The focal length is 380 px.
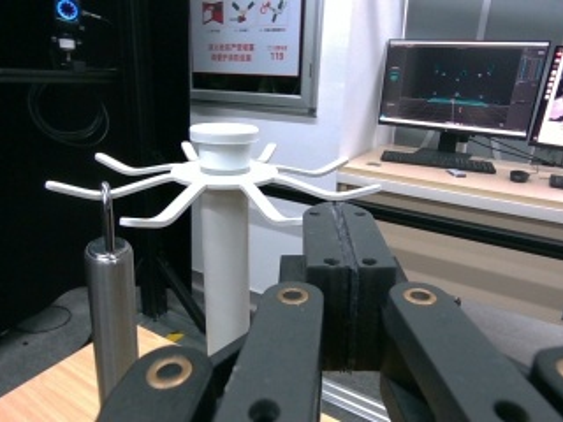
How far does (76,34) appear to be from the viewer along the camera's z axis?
51.36 inches

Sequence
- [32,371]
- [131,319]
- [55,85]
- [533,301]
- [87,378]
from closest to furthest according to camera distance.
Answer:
[131,319], [87,378], [533,301], [55,85], [32,371]

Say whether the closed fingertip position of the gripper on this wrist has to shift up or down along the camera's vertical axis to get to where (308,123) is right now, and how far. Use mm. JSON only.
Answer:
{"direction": "up", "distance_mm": 336}

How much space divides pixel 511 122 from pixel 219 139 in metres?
1.577

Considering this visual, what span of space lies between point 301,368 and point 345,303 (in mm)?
31

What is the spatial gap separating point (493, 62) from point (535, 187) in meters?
0.508

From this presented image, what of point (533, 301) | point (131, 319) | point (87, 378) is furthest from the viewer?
point (533, 301)

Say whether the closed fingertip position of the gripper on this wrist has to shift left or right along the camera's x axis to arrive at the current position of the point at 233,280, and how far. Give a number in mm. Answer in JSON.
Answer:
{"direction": "left", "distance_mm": 34}

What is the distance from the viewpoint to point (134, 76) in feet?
4.568

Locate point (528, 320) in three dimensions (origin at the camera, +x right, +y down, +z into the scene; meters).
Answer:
(1.139, 0.507, 1.690)

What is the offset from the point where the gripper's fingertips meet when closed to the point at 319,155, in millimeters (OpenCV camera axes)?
(132, -218, 1347)

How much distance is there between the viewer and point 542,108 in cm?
131.7

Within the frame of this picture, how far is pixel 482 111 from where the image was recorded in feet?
4.731

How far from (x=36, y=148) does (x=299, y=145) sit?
93.2cm

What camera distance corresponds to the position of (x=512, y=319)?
170.4 cm

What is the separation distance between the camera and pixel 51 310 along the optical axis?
1.778 m

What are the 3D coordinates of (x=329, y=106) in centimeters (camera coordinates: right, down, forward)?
(17.8, -38.1, 138.4)

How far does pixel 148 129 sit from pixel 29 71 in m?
0.401

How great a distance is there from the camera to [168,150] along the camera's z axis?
5.070 feet

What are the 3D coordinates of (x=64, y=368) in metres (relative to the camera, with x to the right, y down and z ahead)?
(-0.342, 0.249, 0.619)

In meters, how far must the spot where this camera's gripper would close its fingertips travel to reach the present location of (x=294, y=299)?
0.043

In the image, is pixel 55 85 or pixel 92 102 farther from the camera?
pixel 92 102

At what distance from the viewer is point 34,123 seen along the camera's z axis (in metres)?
1.339

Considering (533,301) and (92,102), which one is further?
(92,102)

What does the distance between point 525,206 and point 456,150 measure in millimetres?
613

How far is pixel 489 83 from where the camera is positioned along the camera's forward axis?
140.2 cm
